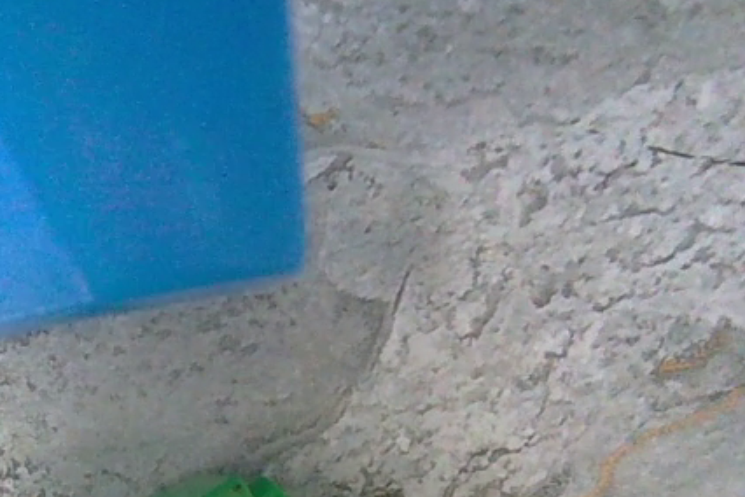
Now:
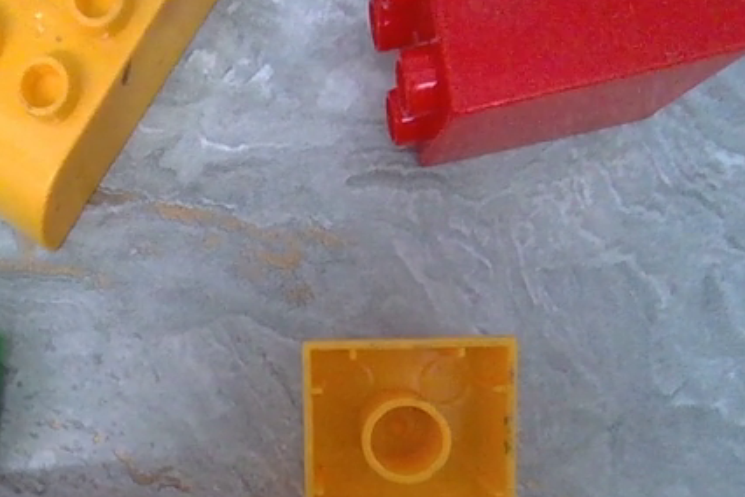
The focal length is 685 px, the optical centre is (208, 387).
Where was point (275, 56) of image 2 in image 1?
out of view
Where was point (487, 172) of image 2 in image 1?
out of view
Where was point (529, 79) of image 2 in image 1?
out of view
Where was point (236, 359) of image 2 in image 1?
out of view
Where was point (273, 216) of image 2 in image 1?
out of view
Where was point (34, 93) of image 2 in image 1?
out of view
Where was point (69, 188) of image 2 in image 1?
out of view
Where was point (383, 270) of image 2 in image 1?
out of view
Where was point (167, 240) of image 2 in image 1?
out of view
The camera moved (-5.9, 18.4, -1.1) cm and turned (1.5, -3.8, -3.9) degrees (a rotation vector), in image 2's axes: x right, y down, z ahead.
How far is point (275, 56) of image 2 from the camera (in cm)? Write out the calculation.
Match in image 1: out of view, so can't triangulate
Estimated depth ≈ 12.4 cm
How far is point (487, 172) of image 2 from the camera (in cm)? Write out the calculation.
Match in image 1: out of view, so can't triangulate
Estimated depth ≈ 12.0 cm
